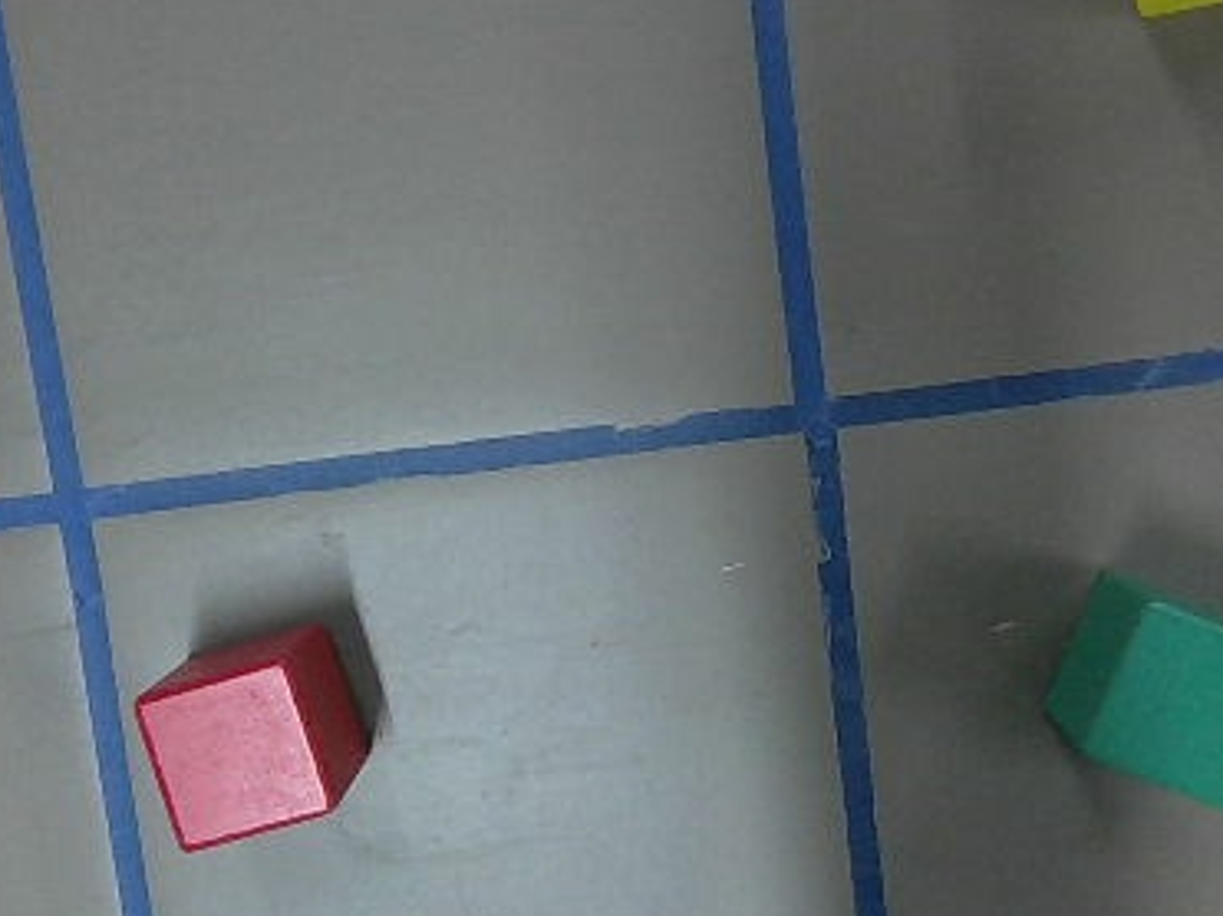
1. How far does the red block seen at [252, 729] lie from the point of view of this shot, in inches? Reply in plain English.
The red block seen at [252, 729] sits 17.5 in from the camera.
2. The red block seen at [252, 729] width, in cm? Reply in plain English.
The real-world width of the red block seen at [252, 729] is close to 6.4 cm.
